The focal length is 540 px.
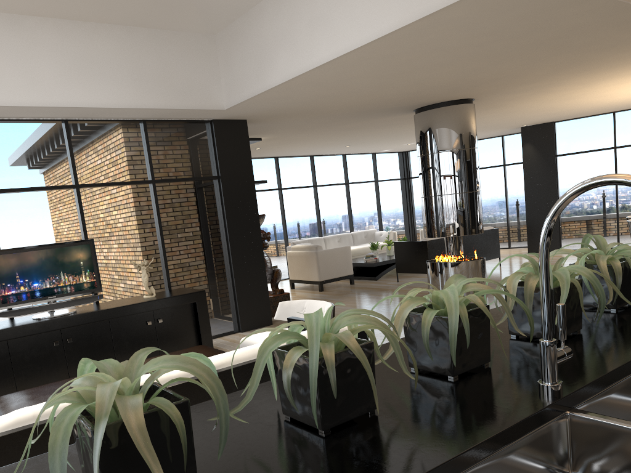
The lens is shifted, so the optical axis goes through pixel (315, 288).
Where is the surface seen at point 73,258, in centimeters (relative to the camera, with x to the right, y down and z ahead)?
(-246, -30, 553)

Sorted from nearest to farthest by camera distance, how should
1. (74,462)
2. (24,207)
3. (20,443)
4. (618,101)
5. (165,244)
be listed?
(74,462) < (20,443) < (24,207) < (165,244) < (618,101)

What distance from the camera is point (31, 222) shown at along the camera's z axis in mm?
5717

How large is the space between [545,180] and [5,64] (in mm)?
10191

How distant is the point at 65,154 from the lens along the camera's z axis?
19.3 feet

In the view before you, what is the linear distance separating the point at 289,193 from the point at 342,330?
948 cm

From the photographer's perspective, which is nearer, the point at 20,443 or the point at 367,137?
the point at 20,443

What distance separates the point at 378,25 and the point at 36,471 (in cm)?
408

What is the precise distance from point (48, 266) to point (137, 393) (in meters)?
5.11

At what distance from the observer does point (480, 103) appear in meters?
7.94

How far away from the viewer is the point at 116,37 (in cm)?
551

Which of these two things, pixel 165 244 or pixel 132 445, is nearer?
pixel 132 445

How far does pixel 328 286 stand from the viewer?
1047cm

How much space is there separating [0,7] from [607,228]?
11.0 m

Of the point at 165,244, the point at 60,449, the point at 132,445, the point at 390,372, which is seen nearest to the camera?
the point at 60,449

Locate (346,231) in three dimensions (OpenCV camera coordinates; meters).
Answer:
(0.77, -1.41, 13.41)

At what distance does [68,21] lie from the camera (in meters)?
5.24

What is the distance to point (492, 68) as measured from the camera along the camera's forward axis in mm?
5690

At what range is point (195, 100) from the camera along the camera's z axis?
6.04m

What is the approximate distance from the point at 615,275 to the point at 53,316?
5009mm

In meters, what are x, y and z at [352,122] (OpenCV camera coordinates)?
(0.56, -2.55, 8.36)

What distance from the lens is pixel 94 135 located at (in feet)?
19.9
